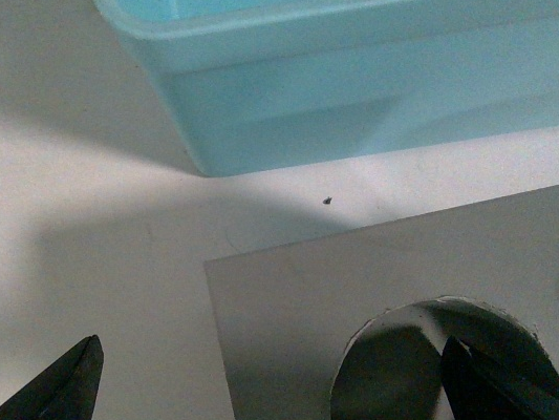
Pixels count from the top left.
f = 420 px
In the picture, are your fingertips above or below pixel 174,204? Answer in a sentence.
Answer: The fingertips appear below pixel 174,204 in the picture.
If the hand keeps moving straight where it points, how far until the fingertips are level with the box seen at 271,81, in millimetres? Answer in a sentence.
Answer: Along where the gripper points, the separation between its tips and the box seen at 271,81 is 36 mm.
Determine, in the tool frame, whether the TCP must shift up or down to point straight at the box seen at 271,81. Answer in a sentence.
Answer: In gripper coordinates, the vertical direction toward the box seen at 271,81 is up.
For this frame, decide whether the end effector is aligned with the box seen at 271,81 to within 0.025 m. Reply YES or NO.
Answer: NO
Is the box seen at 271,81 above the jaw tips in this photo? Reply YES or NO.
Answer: YES.
